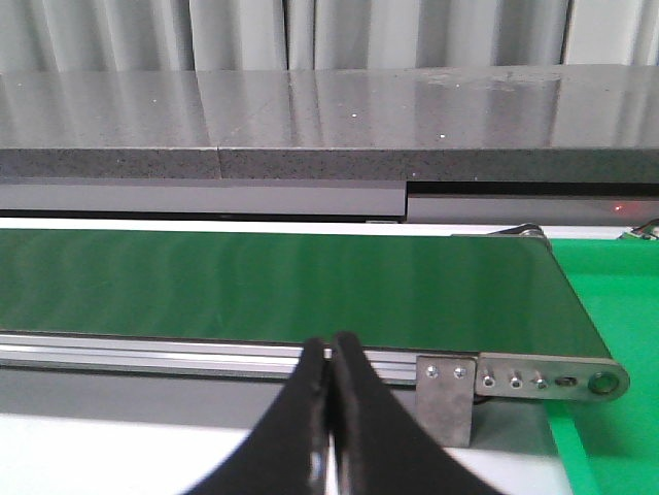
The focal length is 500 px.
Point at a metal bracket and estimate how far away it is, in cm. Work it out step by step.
Position in the image: (445, 376)
Edges: (416, 401), (473, 401)
Span in the image = 473 − 416 = 57 px
Real span ≈ 3.2 cm
Depth = focal length × real span / span in the image = 500 × 3.2 / 57 = 28.1 cm
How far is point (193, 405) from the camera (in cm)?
35.5
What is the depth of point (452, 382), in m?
0.290
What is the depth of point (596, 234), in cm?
55.2
